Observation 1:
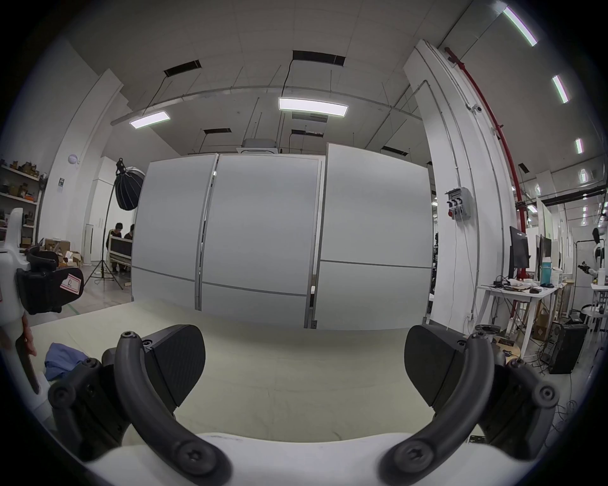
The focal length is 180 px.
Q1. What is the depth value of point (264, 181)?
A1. 148 centimetres.

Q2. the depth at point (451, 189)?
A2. 183 centimetres.

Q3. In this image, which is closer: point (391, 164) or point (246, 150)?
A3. Point (391, 164).

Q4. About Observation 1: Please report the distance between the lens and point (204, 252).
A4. 142 centimetres.

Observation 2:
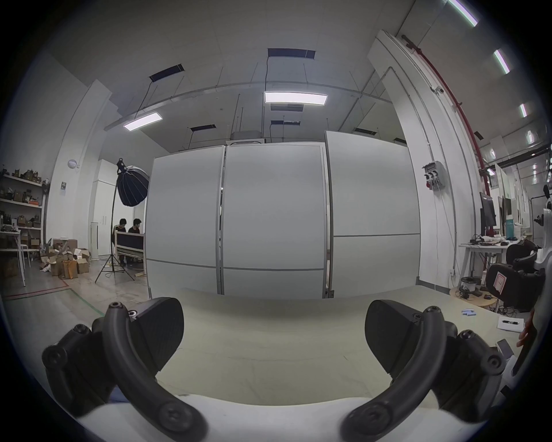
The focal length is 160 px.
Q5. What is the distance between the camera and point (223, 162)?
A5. 151 centimetres.

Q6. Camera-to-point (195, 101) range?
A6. 430 centimetres.

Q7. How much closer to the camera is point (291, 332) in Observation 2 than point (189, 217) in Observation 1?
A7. 80 centimetres.

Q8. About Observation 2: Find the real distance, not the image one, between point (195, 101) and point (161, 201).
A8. 520 centimetres.

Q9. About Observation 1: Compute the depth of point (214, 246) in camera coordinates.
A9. 143 centimetres.

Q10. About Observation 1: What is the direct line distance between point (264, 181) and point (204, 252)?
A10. 82 centimetres.

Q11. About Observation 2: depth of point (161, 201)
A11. 149 centimetres.

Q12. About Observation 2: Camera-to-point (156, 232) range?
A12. 146 centimetres.

